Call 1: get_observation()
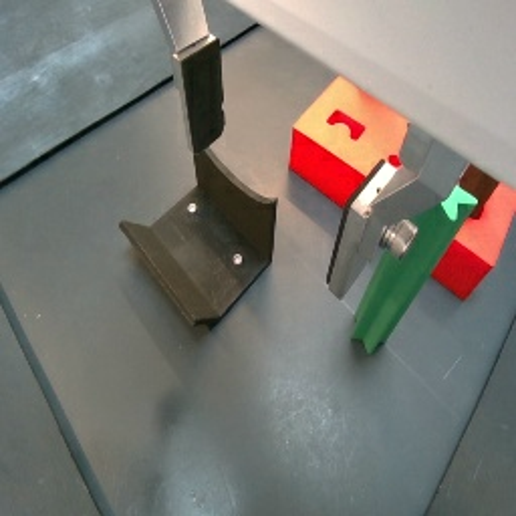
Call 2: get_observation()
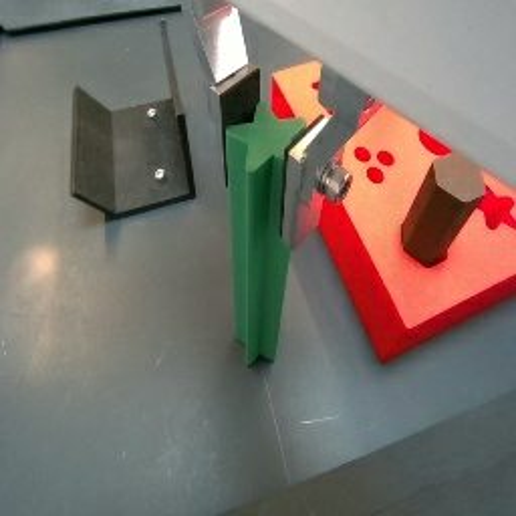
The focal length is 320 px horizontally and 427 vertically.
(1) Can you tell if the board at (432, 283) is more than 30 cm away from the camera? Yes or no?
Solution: no
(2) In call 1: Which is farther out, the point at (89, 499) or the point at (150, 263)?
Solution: the point at (150, 263)
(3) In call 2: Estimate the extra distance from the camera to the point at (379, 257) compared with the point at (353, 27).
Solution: 15.7 cm
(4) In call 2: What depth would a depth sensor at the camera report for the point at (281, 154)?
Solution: 13.5 cm
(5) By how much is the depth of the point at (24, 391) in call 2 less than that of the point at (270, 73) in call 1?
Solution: 26.8 cm
